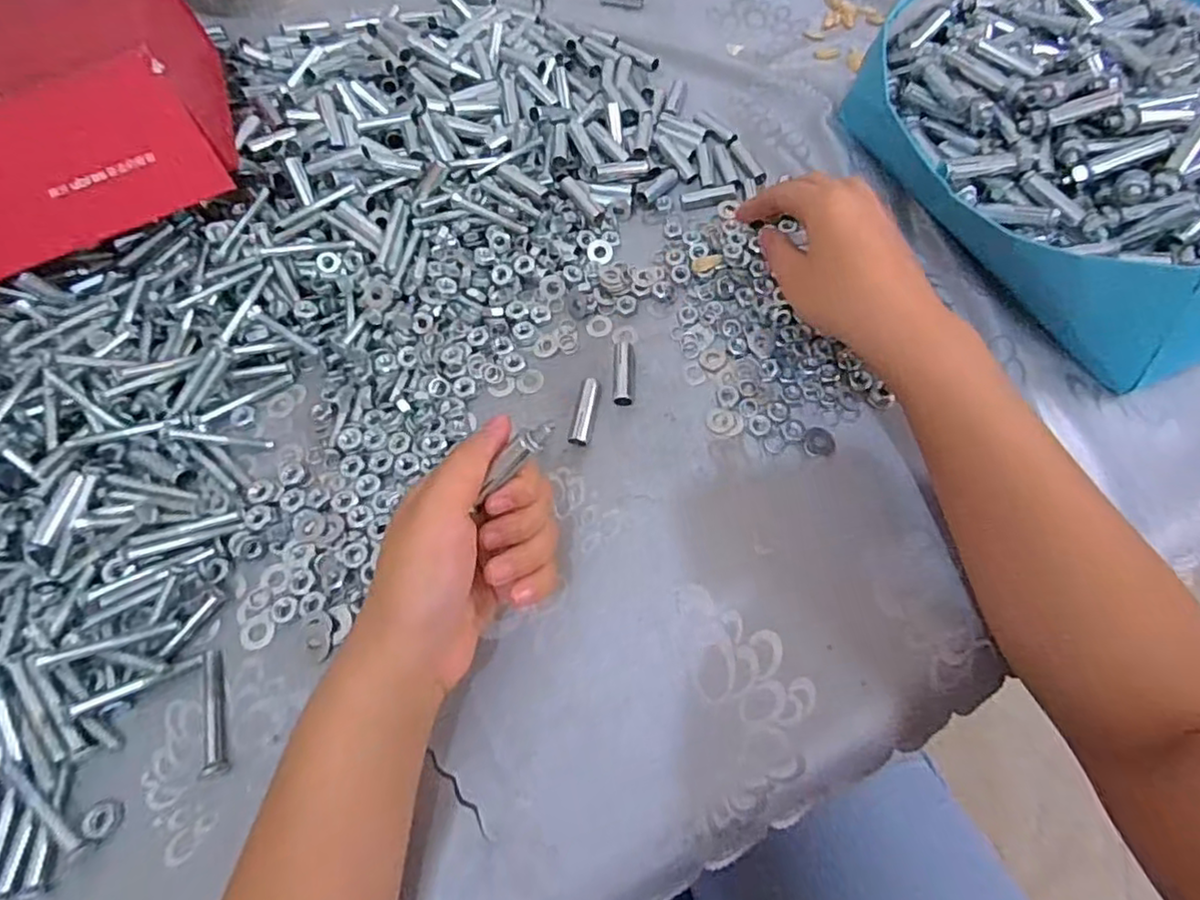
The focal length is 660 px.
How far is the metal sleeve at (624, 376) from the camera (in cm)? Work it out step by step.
Edge pixels: (625, 336), (623, 406)
True size ≈ 4.2 cm
Size in pixels = sqrt((625 - 623)^2 + (406 - 336)^2) = 70 px
Distance from the camera = focal length * true size / size in pixels = 660 * 4.2 / 70 = 39.6 cm
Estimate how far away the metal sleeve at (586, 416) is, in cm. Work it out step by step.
Edge pixels: (594, 378), (576, 447)
True size ≈ 4.1 cm
Size in pixels = sqrt((594 - 576)^2 + (447 - 378)^2) = 71 px
Distance from the camera = focal length * true size / size in pixels = 660 * 4.1 / 71 = 38.1 cm
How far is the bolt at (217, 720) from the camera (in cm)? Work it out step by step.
Edge pixels: (216, 649), (216, 774)
True size ≈ 5.8 cm
Size in pixels = 774 - 649 = 125 px
Distance from the camera = focal length * true size / size in pixels = 660 * 5.8 / 125 = 30.6 cm
